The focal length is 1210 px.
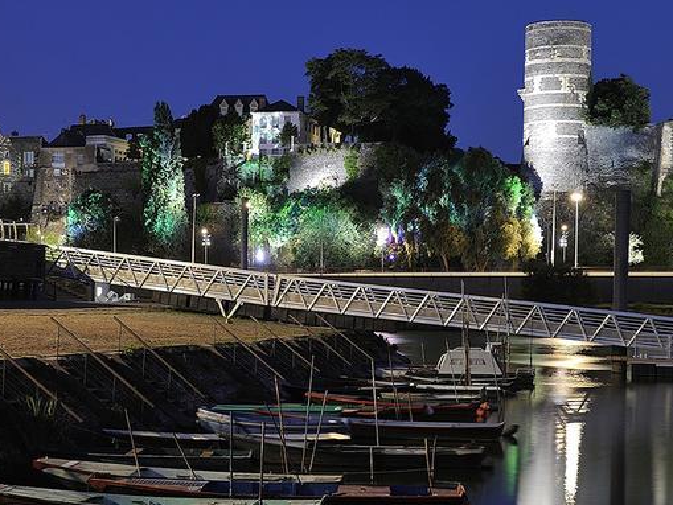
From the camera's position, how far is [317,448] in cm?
2290

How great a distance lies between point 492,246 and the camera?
252 ft

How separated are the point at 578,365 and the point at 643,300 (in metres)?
18.9

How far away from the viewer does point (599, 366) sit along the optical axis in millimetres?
47462

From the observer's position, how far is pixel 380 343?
168 feet

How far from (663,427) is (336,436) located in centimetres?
1213

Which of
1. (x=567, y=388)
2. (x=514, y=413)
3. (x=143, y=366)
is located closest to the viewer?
(x=143, y=366)

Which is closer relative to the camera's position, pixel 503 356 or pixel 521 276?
pixel 503 356

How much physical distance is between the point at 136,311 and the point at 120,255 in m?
6.67

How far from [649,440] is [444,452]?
8117 millimetres

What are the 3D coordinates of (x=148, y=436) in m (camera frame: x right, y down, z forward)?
(-3.48, 3.41, 22.52)

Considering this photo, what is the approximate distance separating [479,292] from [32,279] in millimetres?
30181

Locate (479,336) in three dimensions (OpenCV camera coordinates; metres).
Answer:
(6.06, 3.56, 51.41)

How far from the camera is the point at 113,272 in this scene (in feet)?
166

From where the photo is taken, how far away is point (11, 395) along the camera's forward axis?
2215 centimetres

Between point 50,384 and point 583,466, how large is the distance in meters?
11.4

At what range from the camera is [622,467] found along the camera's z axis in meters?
26.3

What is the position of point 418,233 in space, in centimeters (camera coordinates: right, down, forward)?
(531, -125, 7840)

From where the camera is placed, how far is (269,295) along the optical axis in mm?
47992

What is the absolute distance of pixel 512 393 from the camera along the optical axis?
122 ft

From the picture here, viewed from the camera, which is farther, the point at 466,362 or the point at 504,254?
the point at 504,254

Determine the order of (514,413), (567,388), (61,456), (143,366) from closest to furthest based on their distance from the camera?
(61,456), (143,366), (514,413), (567,388)

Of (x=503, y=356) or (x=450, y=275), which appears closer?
(x=503, y=356)
